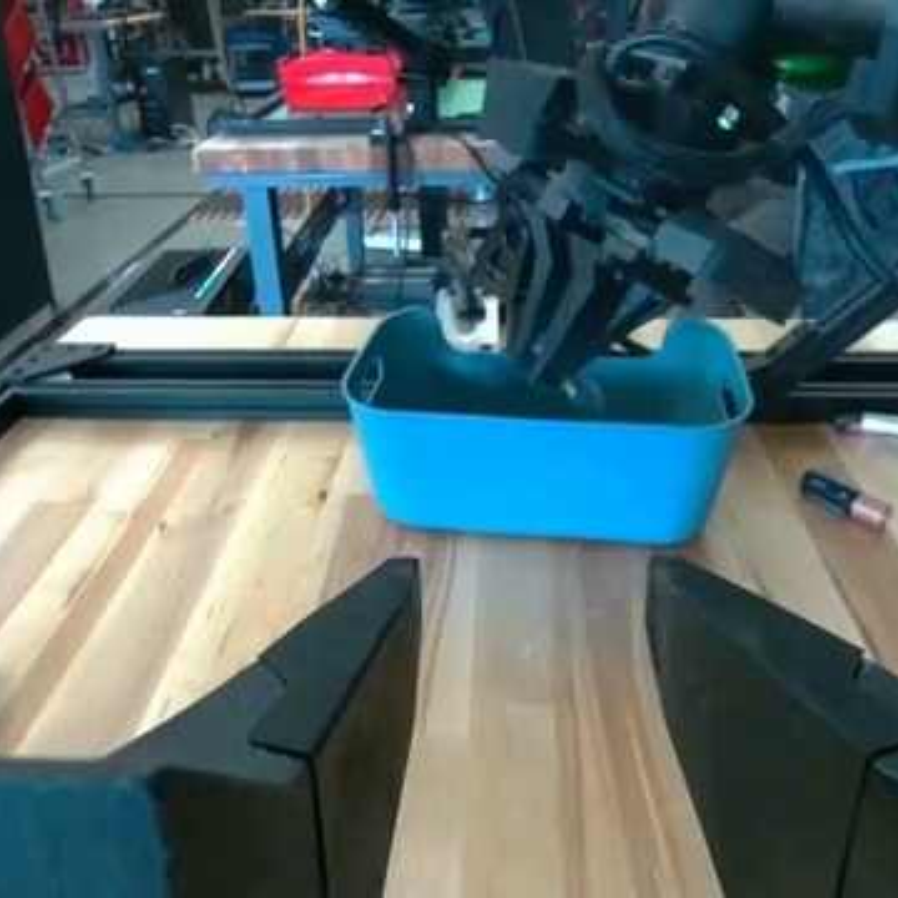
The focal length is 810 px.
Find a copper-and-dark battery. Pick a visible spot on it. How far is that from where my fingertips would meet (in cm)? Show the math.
Where the fingertips would meet: at (546, 597), depth ≈ 11.0 cm
Copper-and-dark battery: at (824, 490), depth ≈ 45.0 cm
Ahead = object depth - fingertip depth = 45.0 - 11.0 = 34.0 cm
Right of the fingertips ≈ 18.7 cm
Down from the fingertips ≈ 0.0 cm
Total distance = sqrt(ahead^2 + right^2 + down^2) = sqrt(34.0^2 + 18.7^2 + 0.0^2) = 38.8 cm
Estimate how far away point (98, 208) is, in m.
4.42
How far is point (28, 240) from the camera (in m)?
3.06
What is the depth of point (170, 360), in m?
0.59
